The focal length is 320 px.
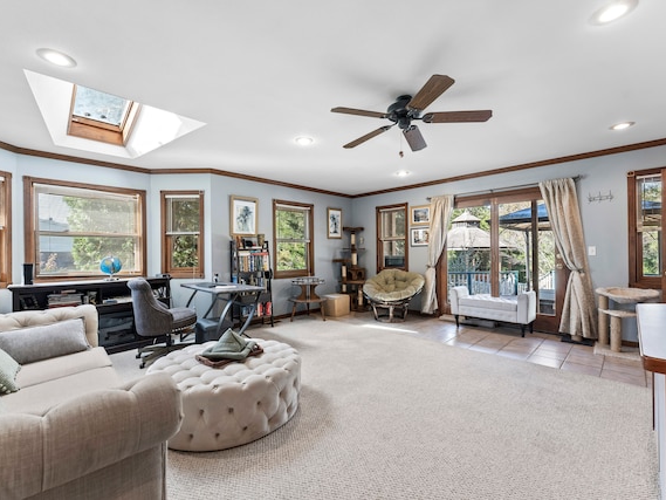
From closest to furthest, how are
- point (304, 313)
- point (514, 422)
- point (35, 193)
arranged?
point (514, 422) < point (35, 193) < point (304, 313)

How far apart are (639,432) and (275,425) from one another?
238 centimetres

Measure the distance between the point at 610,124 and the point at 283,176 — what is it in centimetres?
422

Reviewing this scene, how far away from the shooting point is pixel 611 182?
163 inches

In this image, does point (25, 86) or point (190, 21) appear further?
point (25, 86)

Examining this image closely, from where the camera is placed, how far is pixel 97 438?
986 millimetres

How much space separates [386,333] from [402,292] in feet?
3.35

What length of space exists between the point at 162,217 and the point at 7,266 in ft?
5.83

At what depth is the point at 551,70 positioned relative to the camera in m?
2.28

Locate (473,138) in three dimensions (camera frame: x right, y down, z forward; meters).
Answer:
(1.60, -1.27, 3.67)

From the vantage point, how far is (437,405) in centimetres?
251

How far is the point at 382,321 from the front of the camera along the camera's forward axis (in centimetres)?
558

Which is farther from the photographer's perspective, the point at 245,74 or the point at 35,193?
the point at 35,193

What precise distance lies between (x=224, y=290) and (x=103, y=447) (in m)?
2.81

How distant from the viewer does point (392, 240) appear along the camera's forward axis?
260 inches

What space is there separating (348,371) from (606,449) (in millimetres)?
1959

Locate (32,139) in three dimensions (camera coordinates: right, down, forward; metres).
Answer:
(-3.35, -1.22, 3.54)

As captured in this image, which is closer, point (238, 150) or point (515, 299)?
point (238, 150)

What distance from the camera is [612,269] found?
415cm

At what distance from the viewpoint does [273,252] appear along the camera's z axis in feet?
18.9

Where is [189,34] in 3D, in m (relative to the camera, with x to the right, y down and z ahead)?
(-0.83, -1.25, 1.85)

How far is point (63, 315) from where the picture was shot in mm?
2651

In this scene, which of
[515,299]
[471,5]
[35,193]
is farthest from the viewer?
[515,299]
